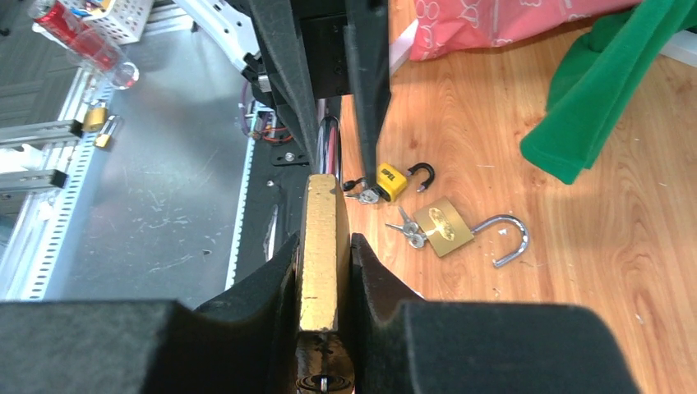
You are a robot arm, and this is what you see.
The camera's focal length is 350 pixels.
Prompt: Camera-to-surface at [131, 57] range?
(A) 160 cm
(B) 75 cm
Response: B

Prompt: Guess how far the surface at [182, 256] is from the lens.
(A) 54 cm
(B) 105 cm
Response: A

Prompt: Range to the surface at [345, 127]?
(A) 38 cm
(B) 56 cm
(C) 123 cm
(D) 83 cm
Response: B

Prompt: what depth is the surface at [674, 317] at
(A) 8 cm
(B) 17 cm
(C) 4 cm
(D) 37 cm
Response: D

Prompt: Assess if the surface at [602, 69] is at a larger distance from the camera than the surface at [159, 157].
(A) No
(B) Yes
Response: A

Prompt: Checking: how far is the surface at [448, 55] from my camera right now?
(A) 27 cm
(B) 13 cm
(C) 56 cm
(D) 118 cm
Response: C

